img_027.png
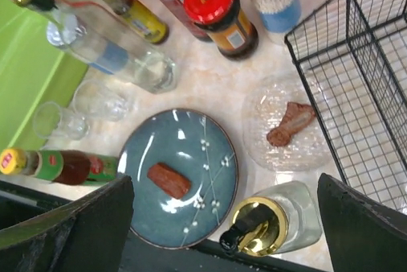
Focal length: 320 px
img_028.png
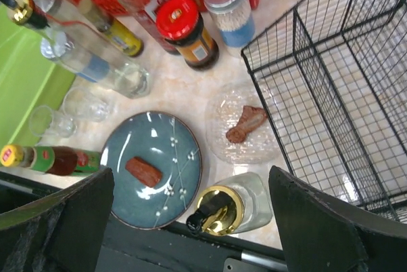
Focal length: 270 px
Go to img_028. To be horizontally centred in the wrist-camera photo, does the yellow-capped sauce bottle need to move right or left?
right
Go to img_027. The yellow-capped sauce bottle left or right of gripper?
left
